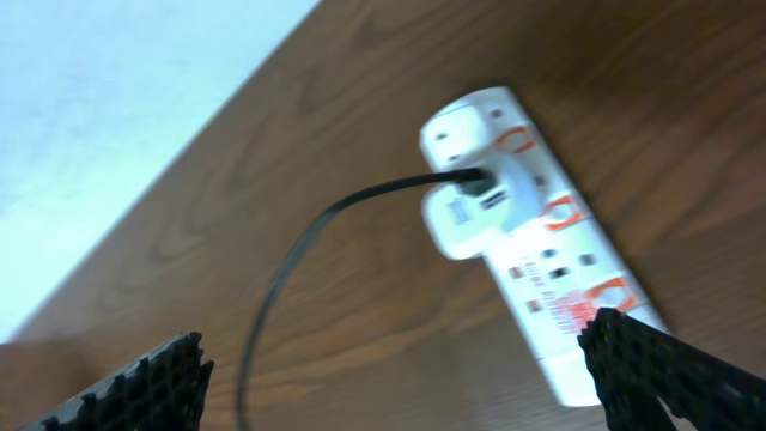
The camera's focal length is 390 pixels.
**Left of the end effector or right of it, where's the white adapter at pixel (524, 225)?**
right

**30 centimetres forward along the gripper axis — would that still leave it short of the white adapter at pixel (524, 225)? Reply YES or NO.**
NO

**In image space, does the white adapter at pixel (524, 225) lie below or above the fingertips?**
above

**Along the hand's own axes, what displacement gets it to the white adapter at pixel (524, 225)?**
9.0 centimetres right, then 3.7 centimetres down, then 14.7 centimetres forward

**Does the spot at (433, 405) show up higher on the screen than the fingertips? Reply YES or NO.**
NO

